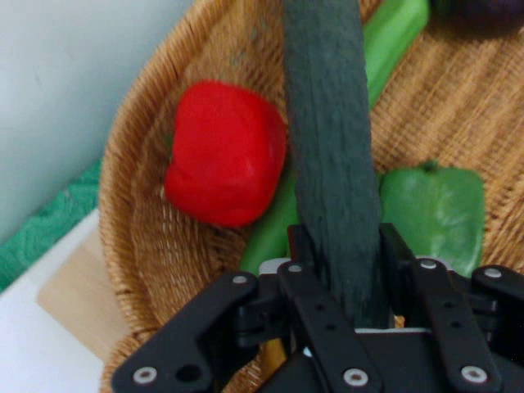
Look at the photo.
The true width of the red pepper at pixel (225, 151) is 6.3 cm.
The z-distance from the camera to the red pepper at pixel (225, 151) is 26.3 cm.
